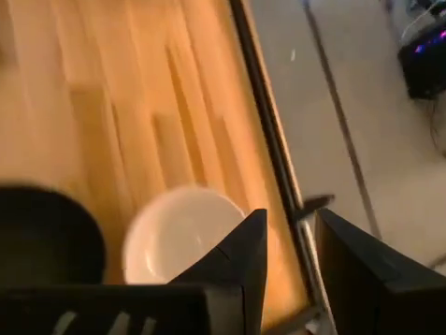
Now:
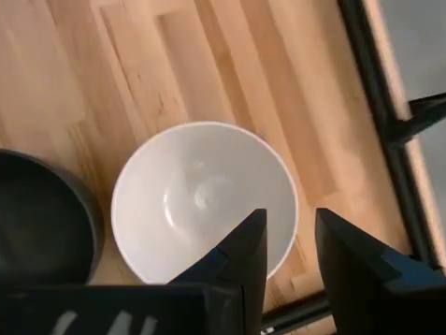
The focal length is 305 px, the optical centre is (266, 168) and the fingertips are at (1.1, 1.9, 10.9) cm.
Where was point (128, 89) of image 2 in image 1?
[122, 164]
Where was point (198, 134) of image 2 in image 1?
[179, 198]
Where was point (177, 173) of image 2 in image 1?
[155, 235]
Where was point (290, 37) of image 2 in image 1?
[236, 145]
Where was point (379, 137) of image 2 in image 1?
[287, 218]
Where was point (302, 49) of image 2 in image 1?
[243, 152]
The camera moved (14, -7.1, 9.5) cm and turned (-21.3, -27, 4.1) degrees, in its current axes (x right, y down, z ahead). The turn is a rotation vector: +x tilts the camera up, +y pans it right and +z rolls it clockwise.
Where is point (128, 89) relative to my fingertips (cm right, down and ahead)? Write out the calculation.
In image 1: (122, 164)
Lens distortion: small
With the camera's turn undone = (122, 164) rotated by (21.3, 27, -4.1) degrees = (268, 54)
Shift in x = 268 - 128 = 140 px
Pixels from centre = 268 - 266 = 2 px
Depth = (focal length * move right - pixels from centre * move ahead) / shift = (305 * 14 - 2 * 9.5) / 140 = (4270 - 19) / 140 = 4251 / 140 = 30.4 cm
Right of the camera ~ -13.9 cm
Down from the camera ~ -8.0 cm
Offset = (right, down, depth) - fingertips = (-13.9, -8.0, 30.4) - (1.1, 1.9, 10.9) = (-15.0, -9.9, 19.5) cm
Between the fingers? no
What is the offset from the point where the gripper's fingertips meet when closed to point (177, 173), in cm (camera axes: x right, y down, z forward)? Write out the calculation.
In image 1: (155, 235)
Lens distortion: small
With the camera's turn undone = (155, 235) rotated by (21.3, 27, -4.1) degrees = (306, 120)
Shift in x = 306 - 177 = 129 px
Pixels from centre = 306 - 266 = 40 px
Depth = (focal length * move right - pixels from centre * move ahead) / shift = (305 * 14 - 40 * 9.5) / 129 = (4270 - 380) / 129 = 3890 / 129 = 30.2 cm
Right of the camera = (x - centre x) * depth / focal length = (177 - 266) * 30.2 / 305 = -8.8 cm
Down from the camera = (y - centre y) * depth / focal length = (173 - 168) * 30.2 / 305 = 0.5 cm
Offset = (right, down, depth) - fingertips = (-8.8, 0.5, 30.2) - (1.1, 1.9, 10.9) = (-9.9, -1.4, 19.3) cm
Between the fingers? no
